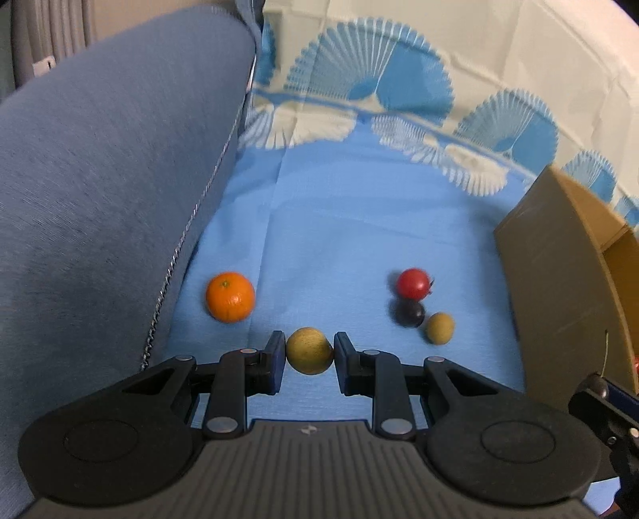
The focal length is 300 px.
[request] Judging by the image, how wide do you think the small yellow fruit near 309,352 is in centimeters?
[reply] 2.2 cm
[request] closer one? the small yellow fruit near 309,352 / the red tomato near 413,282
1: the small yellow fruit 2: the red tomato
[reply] 1
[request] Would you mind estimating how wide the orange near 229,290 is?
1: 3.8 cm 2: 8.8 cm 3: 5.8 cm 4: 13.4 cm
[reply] 1
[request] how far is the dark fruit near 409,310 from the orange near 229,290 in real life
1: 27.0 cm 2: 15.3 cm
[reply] 2
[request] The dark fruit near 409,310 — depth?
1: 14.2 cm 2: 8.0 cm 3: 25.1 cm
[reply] 3
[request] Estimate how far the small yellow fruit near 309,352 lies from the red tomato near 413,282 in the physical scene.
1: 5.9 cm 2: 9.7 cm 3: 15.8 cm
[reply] 3
